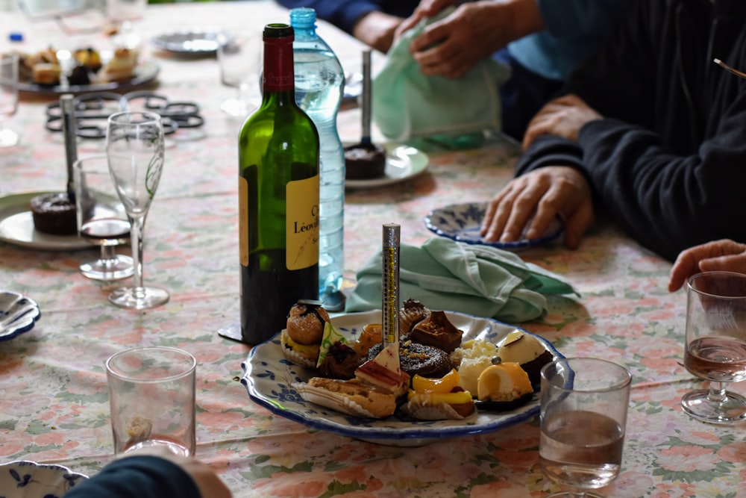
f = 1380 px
> Could a parallel gripper set to 4 centimetres close around the green wine bottle near (277, 198)?
[A] No
[B] Yes
[A]
> What does the green wine bottle near (277, 198) measure lengthwise?
[A] 20 centimetres
[B] 30 centimetres
[C] 45 centimetres
[D] 13 centimetres
[B]
> From the image, estimate how long the stemmed wine glass near (136, 190) really is.
[A] 32 centimetres
[B] 21 centimetres
[B]
> I need the length of the white dessert plate near (384, 431).
[A] 14 centimetres
[B] 26 centimetres
[B]
> What distance is the folded napkin near (462, 281) from the camera at?
[A] 231 centimetres
[B] 145 centimetres
[B]
